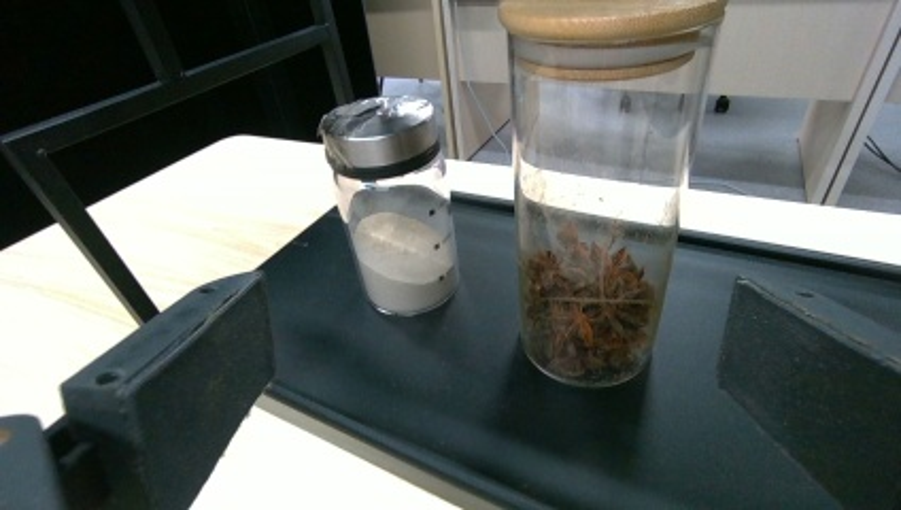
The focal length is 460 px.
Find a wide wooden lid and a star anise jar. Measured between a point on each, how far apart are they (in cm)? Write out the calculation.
Wide wooden lid: at (576, 22), depth: about 12.2 cm
Star anise jar: at (608, 56), depth: about 12.5 cm
Difference in the image plane: about 1.2 cm
Depth difference = 12.5 - 12.2 = 0.3 cm
Straight-line distance = sqrt(difference in the image plane^2 + depth difference^2) = sqrt(1.2^2 + 0.3^2) = 1.2 cm
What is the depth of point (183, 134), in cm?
116.4
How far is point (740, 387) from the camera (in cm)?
8.8
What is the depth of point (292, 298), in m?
0.29
